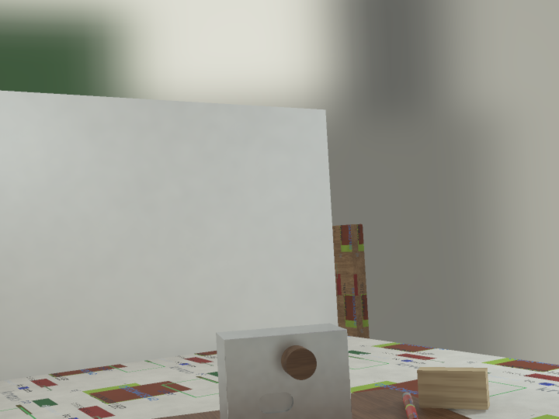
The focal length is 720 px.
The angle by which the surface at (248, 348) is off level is 90 degrees.
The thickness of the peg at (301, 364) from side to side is 29 millimeters.
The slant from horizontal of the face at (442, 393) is 90 degrees.
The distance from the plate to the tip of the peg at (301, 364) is 23 millimeters.
